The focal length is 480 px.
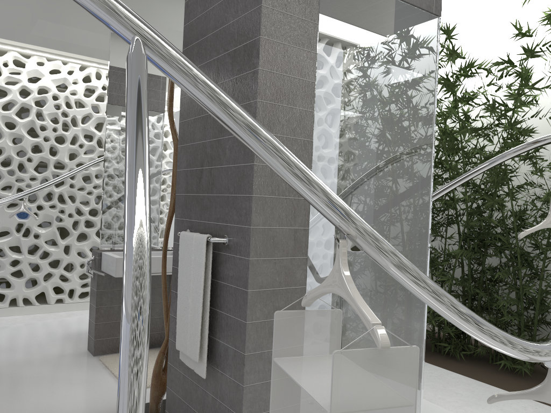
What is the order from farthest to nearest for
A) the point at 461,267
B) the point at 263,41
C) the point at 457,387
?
the point at 461,267 → the point at 457,387 → the point at 263,41

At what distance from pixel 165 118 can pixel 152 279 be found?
144 centimetres

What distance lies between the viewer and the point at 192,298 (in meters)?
2.23

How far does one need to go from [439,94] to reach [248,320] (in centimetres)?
506

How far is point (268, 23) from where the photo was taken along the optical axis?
2019 mm

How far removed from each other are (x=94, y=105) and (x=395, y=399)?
5.99m

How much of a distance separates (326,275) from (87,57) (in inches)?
194

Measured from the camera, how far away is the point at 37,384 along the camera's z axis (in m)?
3.25

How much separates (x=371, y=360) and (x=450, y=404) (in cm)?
312

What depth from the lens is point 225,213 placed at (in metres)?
2.18

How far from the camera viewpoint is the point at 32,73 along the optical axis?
18.7 feet

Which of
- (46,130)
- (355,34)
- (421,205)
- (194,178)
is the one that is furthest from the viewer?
(46,130)

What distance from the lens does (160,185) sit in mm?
4286

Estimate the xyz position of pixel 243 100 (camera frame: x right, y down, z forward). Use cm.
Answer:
(-14, -47, 209)

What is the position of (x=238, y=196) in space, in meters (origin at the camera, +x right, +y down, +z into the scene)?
(-0.16, -0.05, 2.09)

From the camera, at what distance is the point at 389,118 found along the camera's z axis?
8.09ft

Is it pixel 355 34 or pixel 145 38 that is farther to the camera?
pixel 355 34

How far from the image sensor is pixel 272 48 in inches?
80.1

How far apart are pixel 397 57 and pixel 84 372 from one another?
3032mm

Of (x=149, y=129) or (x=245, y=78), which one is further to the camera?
(x=149, y=129)

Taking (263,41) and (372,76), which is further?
(372,76)

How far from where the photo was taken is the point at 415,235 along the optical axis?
2.61m

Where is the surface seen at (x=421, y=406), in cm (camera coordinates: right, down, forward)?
(82, 112, 268)
